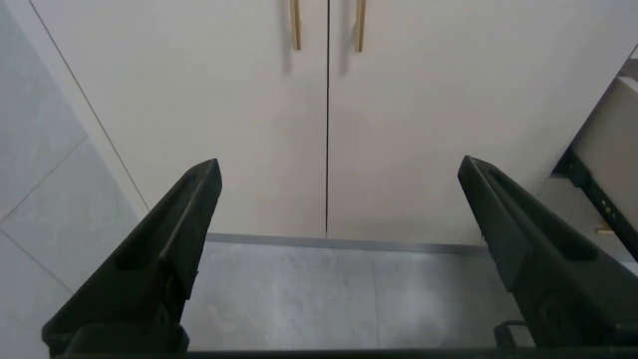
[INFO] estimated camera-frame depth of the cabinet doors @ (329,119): 51.3 centimeters
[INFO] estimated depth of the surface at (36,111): 47.0 centimeters
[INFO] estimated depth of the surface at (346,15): 40.4 centimeters
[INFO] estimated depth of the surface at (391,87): 46.8 centimeters
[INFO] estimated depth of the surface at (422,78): 45.6 centimeters
